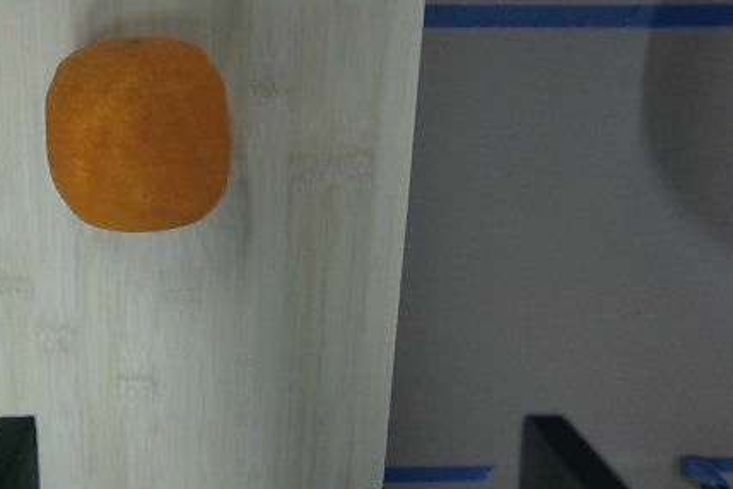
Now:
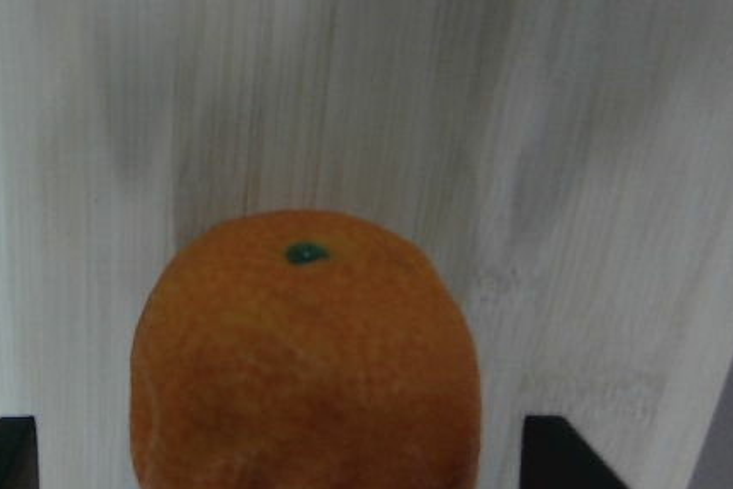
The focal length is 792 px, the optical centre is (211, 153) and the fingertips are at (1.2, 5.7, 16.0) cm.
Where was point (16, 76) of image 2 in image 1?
out of view
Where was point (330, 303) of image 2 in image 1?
[140, 53]
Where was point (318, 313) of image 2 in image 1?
[133, 57]
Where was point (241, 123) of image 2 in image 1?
out of view
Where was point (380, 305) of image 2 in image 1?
[167, 56]
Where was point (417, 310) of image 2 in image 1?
[188, 62]
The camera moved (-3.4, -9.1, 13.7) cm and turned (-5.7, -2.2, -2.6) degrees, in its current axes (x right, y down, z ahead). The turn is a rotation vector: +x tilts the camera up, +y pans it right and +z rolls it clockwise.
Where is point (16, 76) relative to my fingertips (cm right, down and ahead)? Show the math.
Same point in image 1: out of view, so can't triangulate
Depth by eye: about 18.1 cm
Right of the camera = (x - centre x) * depth / focal length = (16 - 211) * 18.1 / 792 = -4.5 cm
Down from the camera = (y - centre y) * depth / focal length = (76 - 153) * 18.1 / 792 = -1.8 cm
From the fingertips = (right, down, depth) - fingertips = (-4.5, -1.8, 18.1) - (1.2, 5.7, 16.0) = (-5.7, -7.5, 2.1) cm
If I closed now, would that point be between the fingertips? no
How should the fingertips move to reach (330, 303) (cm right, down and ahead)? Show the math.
Same point in image 1: (140, 53)
Lens distortion: small
Corrected for the turn = (140, 53) rotated by (5.7, 2.2, 2.6) degrees = (176, -30)
Disparity in y = -30 - 303 = -333 px
Pixels from centre = -30 - 153 = -183 px
Depth = (focal length * move down - pixels from centre * move ahead) / disparity = (792 * (-9.1) - (-183) * 13.7) / (-333) = (-7207.2 - (-2507.1)) / (-333) = -4700.1 / (-333) = 14.1 cm
Right of the camera = (x - centre x) * depth / focal length = (330 - 211) * 14.1 / 792 = 2.1 cm
Down from the camera = (y - centre y) * depth / focal length = (303 - 153) * 14.1 / 792 = 2.7 cm
From the fingertips = (right, down, depth) - fingertips = (2.1, 2.7, 14.1) - (1.2, 5.7, 16.0) = (0.9, -3.0, -1.9) cm
If I closed now, would that point be between the fingertips? no
